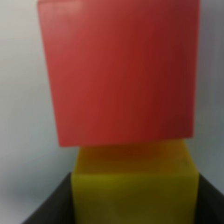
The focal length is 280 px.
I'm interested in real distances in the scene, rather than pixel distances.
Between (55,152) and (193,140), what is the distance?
6.2 centimetres

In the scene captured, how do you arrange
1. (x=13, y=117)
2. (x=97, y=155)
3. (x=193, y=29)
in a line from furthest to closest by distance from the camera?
(x=13, y=117) > (x=97, y=155) > (x=193, y=29)

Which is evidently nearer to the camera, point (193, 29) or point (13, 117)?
point (193, 29)

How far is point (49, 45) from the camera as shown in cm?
7.7

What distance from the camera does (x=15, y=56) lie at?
112 mm

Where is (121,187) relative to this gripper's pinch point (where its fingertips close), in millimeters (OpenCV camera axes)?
(-3, -5, -27)

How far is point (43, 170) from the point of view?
0.426ft

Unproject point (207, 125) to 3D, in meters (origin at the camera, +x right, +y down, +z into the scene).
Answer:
(0.042, 0.006, 0.125)

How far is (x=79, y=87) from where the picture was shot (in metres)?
0.08

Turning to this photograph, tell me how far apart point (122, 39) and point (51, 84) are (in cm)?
2.3

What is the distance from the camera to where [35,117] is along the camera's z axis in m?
0.12

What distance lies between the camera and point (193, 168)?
3.69 inches

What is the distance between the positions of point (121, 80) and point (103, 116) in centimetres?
1.2

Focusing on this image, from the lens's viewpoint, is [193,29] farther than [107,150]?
No

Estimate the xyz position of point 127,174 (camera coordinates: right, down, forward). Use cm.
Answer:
(0.5, 2.0, 9.1)

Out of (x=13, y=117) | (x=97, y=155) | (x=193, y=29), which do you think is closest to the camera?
(x=193, y=29)

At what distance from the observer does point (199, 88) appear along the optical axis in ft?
0.39

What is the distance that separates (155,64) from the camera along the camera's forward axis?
0.08 meters

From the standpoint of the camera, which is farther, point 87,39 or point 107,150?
point 107,150

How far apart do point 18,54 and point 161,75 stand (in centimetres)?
6.0

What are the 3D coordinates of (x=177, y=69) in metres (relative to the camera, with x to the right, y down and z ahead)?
(0.018, -0.012, 0.080)

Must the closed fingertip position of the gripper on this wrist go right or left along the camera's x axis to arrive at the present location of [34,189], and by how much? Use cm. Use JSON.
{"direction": "left", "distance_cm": 3.3}

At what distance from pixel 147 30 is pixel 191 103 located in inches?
0.99

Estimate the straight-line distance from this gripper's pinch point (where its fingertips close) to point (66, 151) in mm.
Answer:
30

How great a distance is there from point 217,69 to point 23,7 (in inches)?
3.10

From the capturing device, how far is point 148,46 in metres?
0.08
